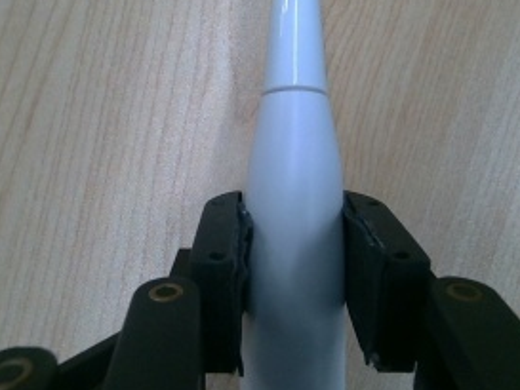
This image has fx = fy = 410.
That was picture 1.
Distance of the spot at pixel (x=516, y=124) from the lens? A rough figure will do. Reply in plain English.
That's 5 inches.

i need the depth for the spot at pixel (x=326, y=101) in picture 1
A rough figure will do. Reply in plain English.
About 4 inches.

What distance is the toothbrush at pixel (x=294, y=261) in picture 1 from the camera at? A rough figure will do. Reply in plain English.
It's about 3 inches away.

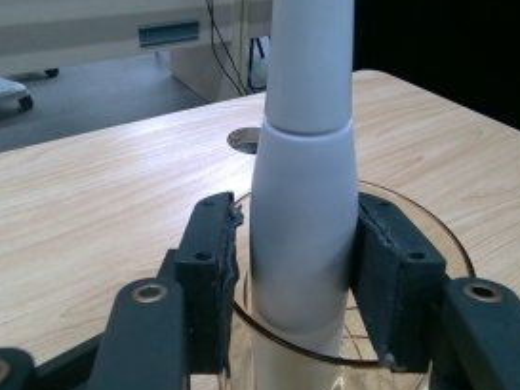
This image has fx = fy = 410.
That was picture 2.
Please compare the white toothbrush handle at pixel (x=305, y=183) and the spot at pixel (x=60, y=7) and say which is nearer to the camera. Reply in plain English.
The white toothbrush handle at pixel (x=305, y=183).

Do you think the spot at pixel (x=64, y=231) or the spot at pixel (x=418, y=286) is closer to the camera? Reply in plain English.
The spot at pixel (x=418, y=286) is closest.

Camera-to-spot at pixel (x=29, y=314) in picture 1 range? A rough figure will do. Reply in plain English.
Approximately 4 inches.

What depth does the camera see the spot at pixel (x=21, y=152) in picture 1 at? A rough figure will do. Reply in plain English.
It's roughly 4 inches from the lens.

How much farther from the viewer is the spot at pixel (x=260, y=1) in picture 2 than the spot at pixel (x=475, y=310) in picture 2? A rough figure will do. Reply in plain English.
Close to 54 inches.

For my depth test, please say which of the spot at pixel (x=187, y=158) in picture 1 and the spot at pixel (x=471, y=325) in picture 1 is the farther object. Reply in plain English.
The spot at pixel (x=187, y=158) in picture 1.

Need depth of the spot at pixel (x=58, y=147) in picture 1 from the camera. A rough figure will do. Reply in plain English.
Approximately 4 inches.

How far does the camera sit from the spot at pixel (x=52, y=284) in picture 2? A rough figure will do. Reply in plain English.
Estimated at 9 inches.

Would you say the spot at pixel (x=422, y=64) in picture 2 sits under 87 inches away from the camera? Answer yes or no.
yes

